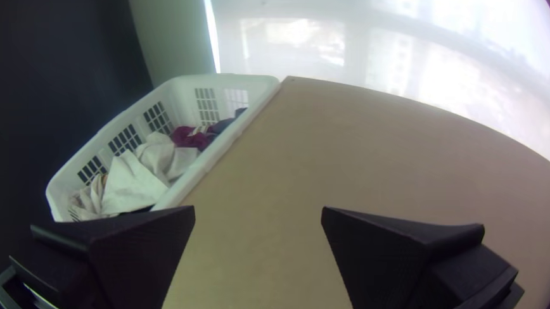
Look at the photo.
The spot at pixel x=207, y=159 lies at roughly 12.3in from the camera.
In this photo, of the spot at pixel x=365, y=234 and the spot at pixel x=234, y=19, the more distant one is the spot at pixel x=234, y=19.
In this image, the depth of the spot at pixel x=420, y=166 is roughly 11.6in.
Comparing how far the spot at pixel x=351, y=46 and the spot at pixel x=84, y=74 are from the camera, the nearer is the spot at pixel x=351, y=46.
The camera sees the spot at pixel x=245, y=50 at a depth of 30.9in.
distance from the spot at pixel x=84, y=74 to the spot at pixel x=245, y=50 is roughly 32.9in
